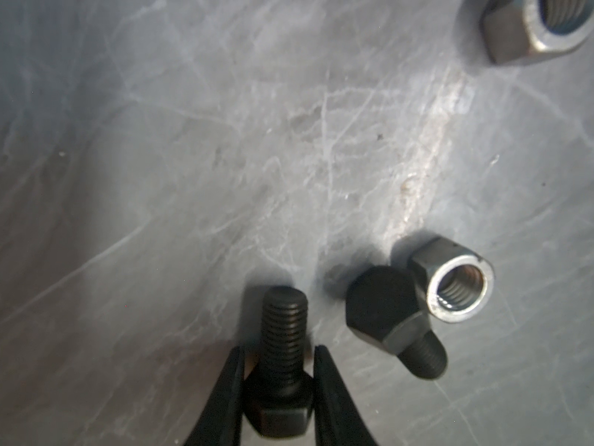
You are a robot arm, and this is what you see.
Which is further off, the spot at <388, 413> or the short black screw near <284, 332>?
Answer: the spot at <388, 413>
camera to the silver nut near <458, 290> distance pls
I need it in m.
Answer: approx. 0.093m
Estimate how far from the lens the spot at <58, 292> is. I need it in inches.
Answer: approx. 3.2in
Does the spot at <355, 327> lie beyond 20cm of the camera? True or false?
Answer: false
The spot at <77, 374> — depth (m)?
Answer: approx. 0.090m
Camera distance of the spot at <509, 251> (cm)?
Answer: approx. 9.9cm
